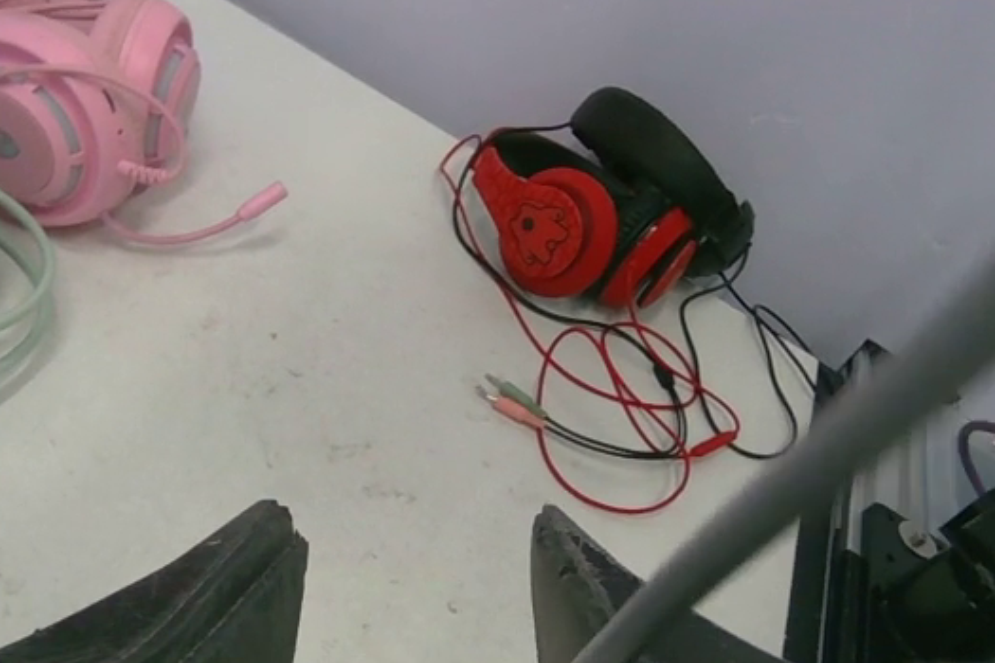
Q1. gripper pushed 80 cm where it points... still short of the red headset? Answer in JSON.
A1. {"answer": false}

Q2. How far sideways must you move the gripper to be aligned with the red headset, in cm? Answer in JSON. Count right as positive.
A2. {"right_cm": 12.5}

